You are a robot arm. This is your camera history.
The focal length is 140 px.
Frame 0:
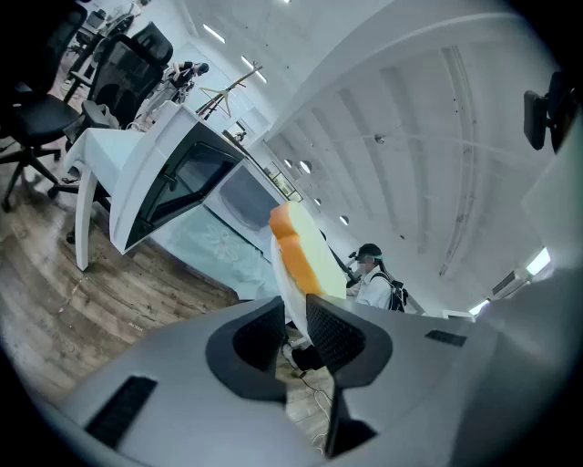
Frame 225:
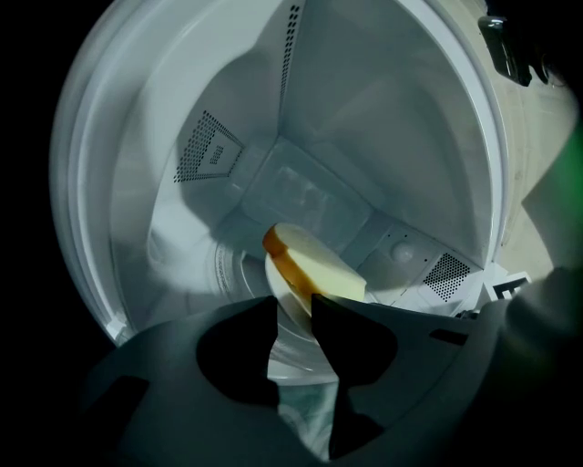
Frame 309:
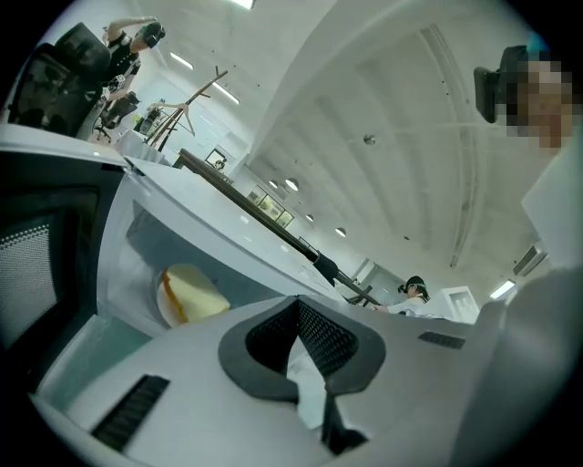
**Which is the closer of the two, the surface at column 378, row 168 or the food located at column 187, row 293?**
food located at column 187, row 293

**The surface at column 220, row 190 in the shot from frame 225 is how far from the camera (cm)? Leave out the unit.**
18.1

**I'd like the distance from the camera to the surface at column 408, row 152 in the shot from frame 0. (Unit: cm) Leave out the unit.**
199.8

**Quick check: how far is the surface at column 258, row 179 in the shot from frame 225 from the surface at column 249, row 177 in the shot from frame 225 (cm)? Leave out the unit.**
2.3

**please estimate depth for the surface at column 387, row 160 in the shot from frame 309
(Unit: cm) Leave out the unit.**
229.6

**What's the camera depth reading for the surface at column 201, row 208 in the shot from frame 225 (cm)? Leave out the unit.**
13.4

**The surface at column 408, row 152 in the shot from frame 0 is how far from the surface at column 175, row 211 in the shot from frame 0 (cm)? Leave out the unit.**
342.6

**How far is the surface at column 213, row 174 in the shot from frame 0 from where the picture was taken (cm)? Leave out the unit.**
37.9

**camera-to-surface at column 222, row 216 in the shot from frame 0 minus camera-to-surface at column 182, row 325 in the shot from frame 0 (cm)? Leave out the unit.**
45.0

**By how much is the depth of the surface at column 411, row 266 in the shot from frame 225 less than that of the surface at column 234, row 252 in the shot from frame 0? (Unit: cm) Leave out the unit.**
27.8

